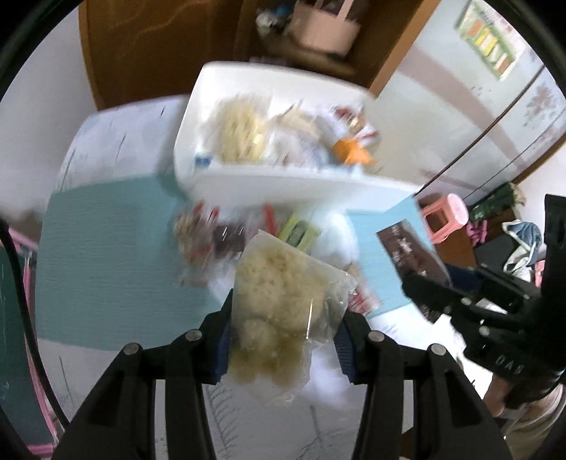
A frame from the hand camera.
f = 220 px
Point to a pale snack bag, then give the depth in centimeters.
=> 279,301, 9 centimeters
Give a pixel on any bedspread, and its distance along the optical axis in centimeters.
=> I can't spot any bedspread.
At what distance from the camera does the surface at 198,93 appear? No need to be exact.
=> Around 23 centimeters.
